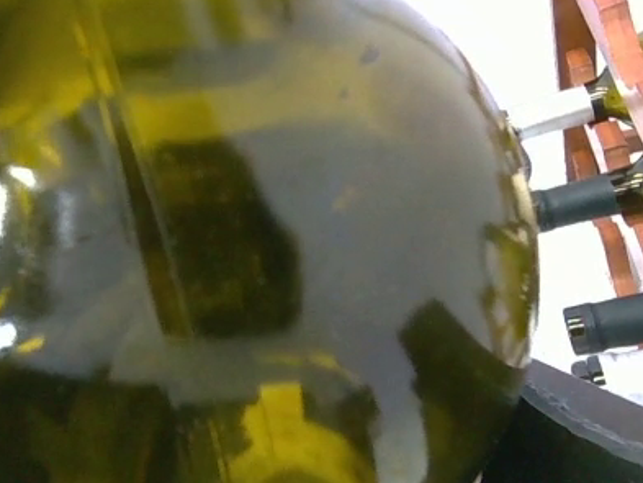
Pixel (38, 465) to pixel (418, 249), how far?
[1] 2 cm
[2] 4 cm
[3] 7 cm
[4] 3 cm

2

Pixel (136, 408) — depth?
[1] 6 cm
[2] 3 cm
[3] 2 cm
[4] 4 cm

1

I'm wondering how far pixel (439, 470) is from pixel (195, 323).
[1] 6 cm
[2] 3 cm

2

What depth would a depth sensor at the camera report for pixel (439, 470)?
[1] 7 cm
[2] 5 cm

1

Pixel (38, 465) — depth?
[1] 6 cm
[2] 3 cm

1

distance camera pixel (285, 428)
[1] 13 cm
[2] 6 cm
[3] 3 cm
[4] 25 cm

2

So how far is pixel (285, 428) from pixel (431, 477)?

2 cm.

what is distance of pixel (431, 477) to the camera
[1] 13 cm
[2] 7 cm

2

